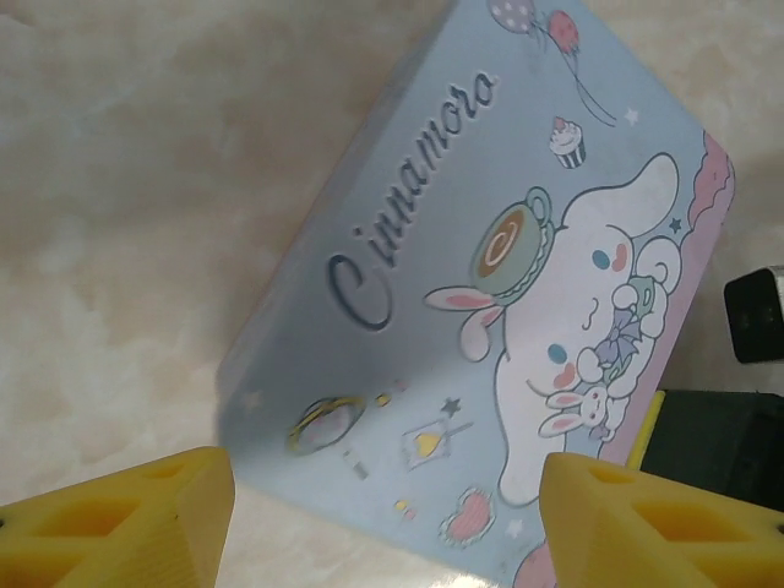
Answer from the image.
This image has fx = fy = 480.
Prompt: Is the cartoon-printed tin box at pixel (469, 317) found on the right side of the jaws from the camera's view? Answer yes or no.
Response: yes

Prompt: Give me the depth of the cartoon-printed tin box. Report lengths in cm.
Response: 14.0cm

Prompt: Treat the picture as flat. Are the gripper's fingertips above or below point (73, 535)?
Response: above

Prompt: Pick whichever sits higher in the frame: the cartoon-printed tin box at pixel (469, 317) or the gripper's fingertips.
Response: the cartoon-printed tin box at pixel (469, 317)

